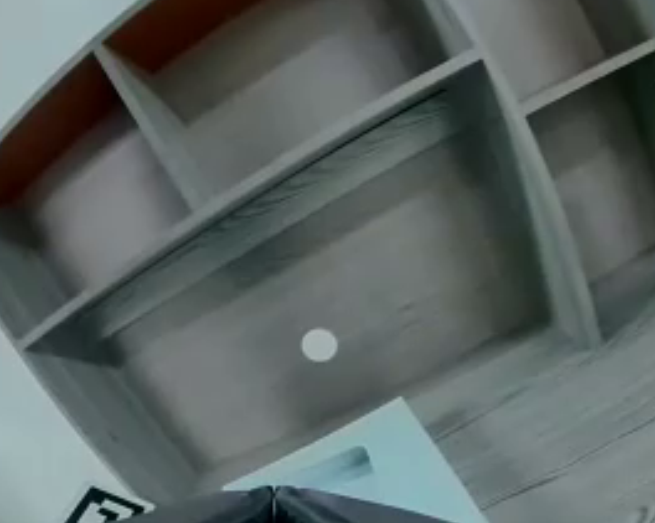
Checking the point at column 117, row 45 against the point at column 383, row 387, the farther from the camera turns out to be the point at column 383, row 387.
The direct distance between the point at column 266, row 149 and the point at column 594, row 234 works out to 46.6 cm.
The camera depth at the point at column 534, row 164 is 34.6 cm.
